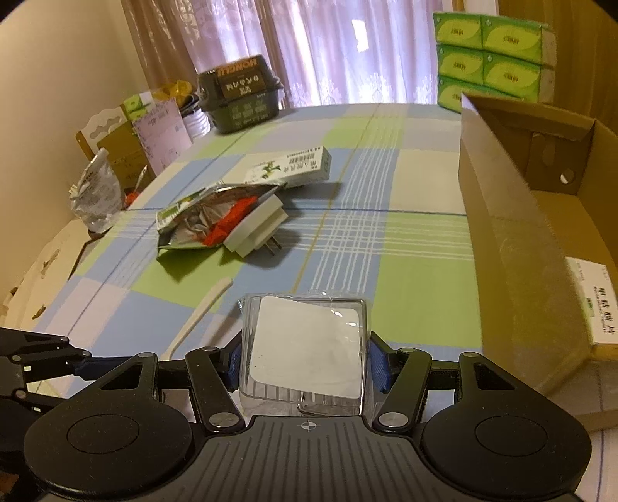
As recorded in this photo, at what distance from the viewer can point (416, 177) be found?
0.368 meters

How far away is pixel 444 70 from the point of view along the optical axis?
484 millimetres

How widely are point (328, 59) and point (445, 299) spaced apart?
1.488 metres

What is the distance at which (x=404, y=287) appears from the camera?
25.1 centimetres

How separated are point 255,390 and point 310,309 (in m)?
0.044

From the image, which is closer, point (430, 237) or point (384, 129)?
point (430, 237)

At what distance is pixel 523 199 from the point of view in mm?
120

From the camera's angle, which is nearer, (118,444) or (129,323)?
(118,444)

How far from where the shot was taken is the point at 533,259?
10.8cm

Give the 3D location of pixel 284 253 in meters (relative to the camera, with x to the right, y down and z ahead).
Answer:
(-0.023, -0.014, 0.312)

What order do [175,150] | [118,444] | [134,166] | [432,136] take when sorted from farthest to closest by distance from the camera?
[175,150], [134,166], [432,136], [118,444]

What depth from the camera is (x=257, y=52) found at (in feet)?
3.965

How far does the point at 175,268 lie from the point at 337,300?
0.865 feet

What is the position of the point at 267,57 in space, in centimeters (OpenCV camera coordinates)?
(-20.3, -110.0, 122.7)

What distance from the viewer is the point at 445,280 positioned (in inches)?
9.65

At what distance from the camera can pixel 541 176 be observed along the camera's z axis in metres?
0.287

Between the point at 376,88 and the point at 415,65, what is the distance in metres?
0.254

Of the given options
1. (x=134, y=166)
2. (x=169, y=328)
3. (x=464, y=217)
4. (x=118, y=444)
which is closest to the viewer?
(x=118, y=444)

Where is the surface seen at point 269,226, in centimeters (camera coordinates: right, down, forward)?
(-3.7, -4.1, 28.8)

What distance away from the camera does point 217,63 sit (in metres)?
1.301

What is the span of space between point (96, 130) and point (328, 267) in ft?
4.984

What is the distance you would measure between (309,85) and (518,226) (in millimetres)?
1550

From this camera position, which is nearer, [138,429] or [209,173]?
[138,429]
